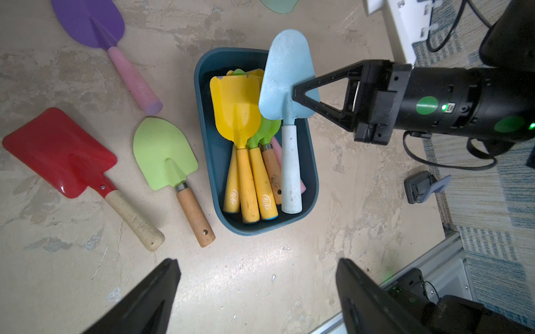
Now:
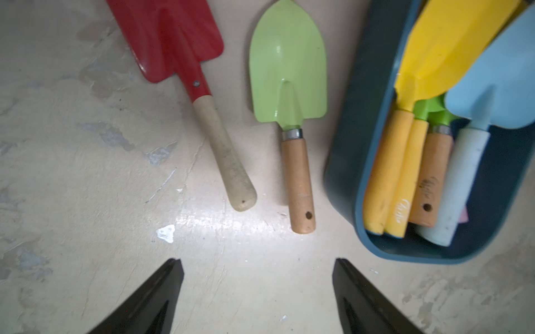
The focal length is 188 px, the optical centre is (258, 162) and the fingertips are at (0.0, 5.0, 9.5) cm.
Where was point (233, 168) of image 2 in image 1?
[140, 226]
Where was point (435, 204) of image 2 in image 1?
[281, 188]
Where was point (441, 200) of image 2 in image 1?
[282, 183]
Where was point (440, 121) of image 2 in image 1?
[264, 143]
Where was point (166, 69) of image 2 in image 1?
[81, 186]
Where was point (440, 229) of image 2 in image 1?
[287, 202]
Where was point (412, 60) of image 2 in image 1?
[232, 121]
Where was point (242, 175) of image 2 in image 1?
[148, 228]
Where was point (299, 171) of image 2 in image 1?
[190, 208]
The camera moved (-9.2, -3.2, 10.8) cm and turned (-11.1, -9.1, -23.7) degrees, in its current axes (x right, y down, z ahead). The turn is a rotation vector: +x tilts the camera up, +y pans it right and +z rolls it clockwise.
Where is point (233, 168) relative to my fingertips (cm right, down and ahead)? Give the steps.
Same point in image 1: (140, 226)
Lens distortion: small
Without the rotation = (140, 226) rotated by (11.1, 9.1, 23.7) degrees = (173, 144)
Shift in x = 173 - 233 = -60 px
Pixels from centre = 173 - 258 = -85 px
Depth = (focal length * move right - pixels from centre * move ahead) / shift = (188 * (-9.2) - (-85) * 10.8) / (-60) = (-1729.6 - (-918)) / (-60) = -811.6 / (-60) = 13.5 cm
Right of the camera = (x - centre x) * depth / focal length = (233 - 258) * 13.5 / 188 = -1.8 cm
Down from the camera = (y - centre y) * depth / focal length = (168 - 162) * 13.5 / 188 = 0.4 cm
From the fingertips = (right, down, depth) - fingertips = (-1.8, 0.4, 13.5) - (0.0, 5.0, 9.5) = (-1.8, -4.6, 4.0) cm
Between the fingers? no
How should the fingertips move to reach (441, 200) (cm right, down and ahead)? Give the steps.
Same point in image 1: (282, 183)
Lens distortion: small
Without the rotation = (282, 183) rotated by (11.1, 9.1, 23.7) degrees = (309, 162)
Shift in x = 309 - 441 = -132 px
Pixels from centre = 309 - 258 = 51 px
Depth = (focal length * move right - pixels from centre * move ahead) / shift = (188 * (-9.2) - 51 * 10.8) / (-132) = (-1729.6 - 550.8) / (-132) = -2280.4 / (-132) = 17.3 cm
Right of the camera: about 17.0 cm
Down from the camera: about 3.3 cm
From the fingertips = (right, down, depth) - fingertips = (17.0, 3.3, 17.3) - (0.0, 5.0, 9.5) = (17.0, -1.7, 7.8) cm
Between the fingers? no
